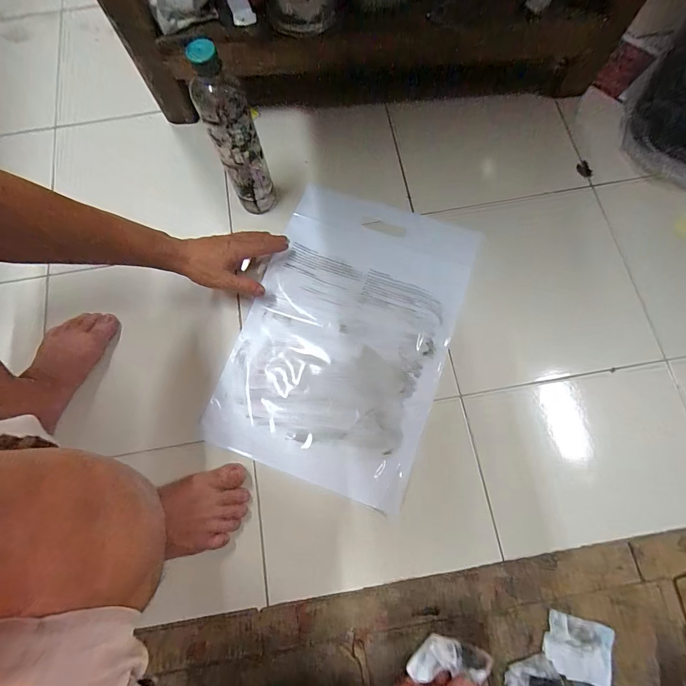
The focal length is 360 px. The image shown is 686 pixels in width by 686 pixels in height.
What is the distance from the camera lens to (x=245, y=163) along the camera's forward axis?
509 millimetres

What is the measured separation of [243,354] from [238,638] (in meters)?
0.361

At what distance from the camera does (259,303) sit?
1.839 ft

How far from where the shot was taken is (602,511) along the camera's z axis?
1.565 ft

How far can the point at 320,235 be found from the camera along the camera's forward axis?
595mm

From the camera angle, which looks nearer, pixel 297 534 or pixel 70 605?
pixel 70 605

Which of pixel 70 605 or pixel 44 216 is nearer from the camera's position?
pixel 70 605

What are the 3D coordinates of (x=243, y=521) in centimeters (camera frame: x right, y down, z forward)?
(-13.2, 23.8, 47.9)

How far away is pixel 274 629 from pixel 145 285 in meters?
0.532

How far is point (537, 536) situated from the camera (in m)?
0.467

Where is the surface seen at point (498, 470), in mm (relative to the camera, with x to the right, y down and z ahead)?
(212, 174, 491)

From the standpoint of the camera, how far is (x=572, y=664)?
0.414m

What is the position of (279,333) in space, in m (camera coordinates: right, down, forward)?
(-0.098, -0.014, 0.552)

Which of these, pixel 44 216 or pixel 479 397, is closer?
pixel 44 216

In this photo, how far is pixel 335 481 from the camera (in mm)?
489

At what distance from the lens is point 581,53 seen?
559mm

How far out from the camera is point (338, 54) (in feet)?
1.862

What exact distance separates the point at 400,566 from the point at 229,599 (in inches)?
8.73

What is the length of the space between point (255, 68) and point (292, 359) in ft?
1.617

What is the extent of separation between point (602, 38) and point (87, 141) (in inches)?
37.23

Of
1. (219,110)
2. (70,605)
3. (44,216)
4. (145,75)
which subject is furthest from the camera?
(145,75)

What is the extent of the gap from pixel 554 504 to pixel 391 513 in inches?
8.59

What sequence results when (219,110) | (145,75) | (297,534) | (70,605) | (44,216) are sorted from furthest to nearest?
(145,75), (297,534), (219,110), (44,216), (70,605)
